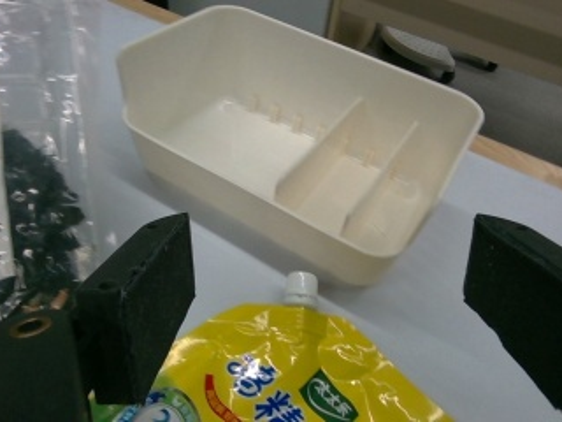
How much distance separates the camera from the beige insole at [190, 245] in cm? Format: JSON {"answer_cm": null}
At which pixel can you see a yellow spouted pouch, and how far away, in cm? Format: JSON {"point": [280, 373], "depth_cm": 20.7}
